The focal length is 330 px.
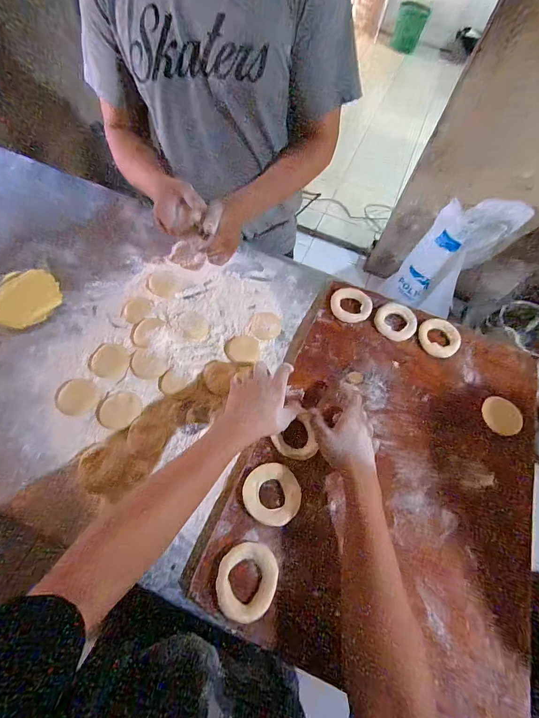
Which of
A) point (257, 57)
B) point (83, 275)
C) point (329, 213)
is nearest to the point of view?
point (257, 57)

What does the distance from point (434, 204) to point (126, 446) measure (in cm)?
178.9

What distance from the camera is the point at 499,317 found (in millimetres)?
1624

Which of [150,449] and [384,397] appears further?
[384,397]

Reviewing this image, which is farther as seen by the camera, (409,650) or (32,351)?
(32,351)

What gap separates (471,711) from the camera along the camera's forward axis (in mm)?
403

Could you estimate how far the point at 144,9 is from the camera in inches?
21.08

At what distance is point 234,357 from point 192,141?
16.93 inches

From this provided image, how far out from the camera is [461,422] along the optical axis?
58.8cm

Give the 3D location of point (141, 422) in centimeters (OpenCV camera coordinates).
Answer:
(-21.0, 10.4, 54.3)

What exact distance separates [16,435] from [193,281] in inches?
16.32

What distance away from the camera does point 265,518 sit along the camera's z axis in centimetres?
47.9

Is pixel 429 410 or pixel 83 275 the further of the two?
pixel 83 275

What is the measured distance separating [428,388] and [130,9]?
83.0cm

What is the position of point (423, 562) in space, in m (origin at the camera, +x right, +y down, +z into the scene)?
(0.214, 0.284, 0.468)

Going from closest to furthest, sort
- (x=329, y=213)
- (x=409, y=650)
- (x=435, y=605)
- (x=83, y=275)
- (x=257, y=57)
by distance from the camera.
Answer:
(x=409, y=650)
(x=435, y=605)
(x=257, y=57)
(x=83, y=275)
(x=329, y=213)

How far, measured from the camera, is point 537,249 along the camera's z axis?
59.32 inches

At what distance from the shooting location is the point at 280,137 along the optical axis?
2.132 feet

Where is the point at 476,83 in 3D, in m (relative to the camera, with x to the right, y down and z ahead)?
(0.842, -1.127, 1.348)

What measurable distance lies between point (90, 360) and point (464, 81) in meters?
1.79

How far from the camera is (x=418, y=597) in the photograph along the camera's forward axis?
1.478 feet

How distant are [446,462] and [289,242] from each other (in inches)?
24.87

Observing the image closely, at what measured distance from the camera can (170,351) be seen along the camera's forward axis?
608mm
